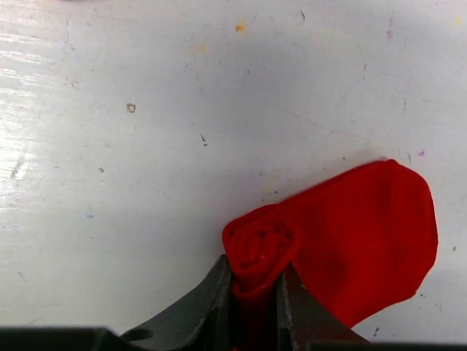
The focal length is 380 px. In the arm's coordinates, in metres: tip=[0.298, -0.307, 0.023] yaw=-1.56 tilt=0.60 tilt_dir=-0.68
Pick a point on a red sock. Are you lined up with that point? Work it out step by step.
Red sock: at (356, 234)
Where the gripper would land if lowered vertically: (248, 250)
Gap right in the picture ≈ 0.046 m
Gap up in the picture ≈ 0.004 m
Picture right, in the arm's axes = (cos(yaw), sin(yaw)) = (cos(-1.56), sin(-1.56)) = (0.011, -1.000)
Picture up, in the arm's axes = (-sin(yaw), cos(yaw)) = (1.000, 0.011)
Move = gap right × picture right + gap up × picture up = 0.046 × (0.011, -1.000) + 0.004 × (1.000, 0.011) = (0.005, -0.046) m
Goal = tip + move = (0.298, -0.307) + (0.005, -0.046) = (0.303, -0.353) m
Length of the move = √(0.005² + (-0.046)²) = 0.046 m
Lined up (within 0.02 m)? 0.046 ≥ 0.02, so no
